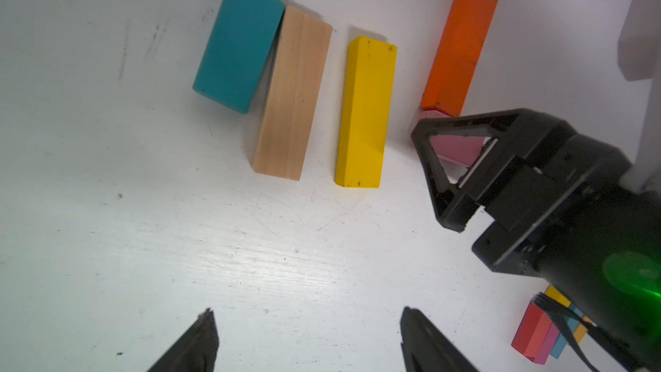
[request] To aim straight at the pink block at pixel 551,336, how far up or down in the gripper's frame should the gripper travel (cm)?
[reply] 20.4 cm down
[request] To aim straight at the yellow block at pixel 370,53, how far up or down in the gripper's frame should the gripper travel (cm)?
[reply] 8.5 cm up
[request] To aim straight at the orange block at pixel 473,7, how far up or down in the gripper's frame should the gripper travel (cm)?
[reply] 11.2 cm up
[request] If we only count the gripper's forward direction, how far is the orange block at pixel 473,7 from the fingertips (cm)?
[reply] 14.7 cm
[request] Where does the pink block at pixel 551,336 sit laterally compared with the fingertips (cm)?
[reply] 28.9 cm to the right
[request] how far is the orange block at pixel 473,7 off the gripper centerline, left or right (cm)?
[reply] 11.3 cm to the right
